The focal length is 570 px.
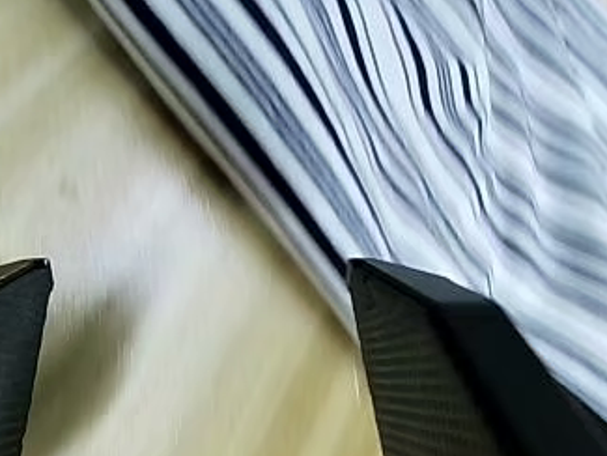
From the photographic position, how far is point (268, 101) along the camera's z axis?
0.131m

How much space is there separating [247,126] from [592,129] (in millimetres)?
184

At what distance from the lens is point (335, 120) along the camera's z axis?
0.147 meters

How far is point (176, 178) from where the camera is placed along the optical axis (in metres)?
0.121

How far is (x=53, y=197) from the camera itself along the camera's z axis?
104mm

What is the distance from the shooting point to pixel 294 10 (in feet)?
0.462

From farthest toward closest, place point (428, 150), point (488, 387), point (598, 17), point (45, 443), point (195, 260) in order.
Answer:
point (598, 17) → point (428, 150) → point (195, 260) → point (45, 443) → point (488, 387)

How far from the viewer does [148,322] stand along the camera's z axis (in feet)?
0.375

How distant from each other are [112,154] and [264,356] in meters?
0.058

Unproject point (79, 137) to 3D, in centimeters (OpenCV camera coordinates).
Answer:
(-4.5, -1.8, 10.9)

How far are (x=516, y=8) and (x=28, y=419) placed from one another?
0.730 feet

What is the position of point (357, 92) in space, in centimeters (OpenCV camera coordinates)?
(1.4, -3.6, 15.6)

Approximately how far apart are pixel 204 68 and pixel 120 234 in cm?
4.0

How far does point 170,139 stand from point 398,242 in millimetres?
71

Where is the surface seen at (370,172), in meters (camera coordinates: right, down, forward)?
(0.017, -0.015, 0.156)

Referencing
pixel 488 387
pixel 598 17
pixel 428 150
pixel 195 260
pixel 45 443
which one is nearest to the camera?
pixel 488 387

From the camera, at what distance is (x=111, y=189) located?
111mm

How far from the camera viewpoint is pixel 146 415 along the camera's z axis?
112 millimetres

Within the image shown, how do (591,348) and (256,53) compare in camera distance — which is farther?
(591,348)

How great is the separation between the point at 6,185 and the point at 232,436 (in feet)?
0.238

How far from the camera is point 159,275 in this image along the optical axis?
11.6 centimetres

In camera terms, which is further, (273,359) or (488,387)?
(273,359)

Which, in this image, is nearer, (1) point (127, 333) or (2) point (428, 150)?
(1) point (127, 333)
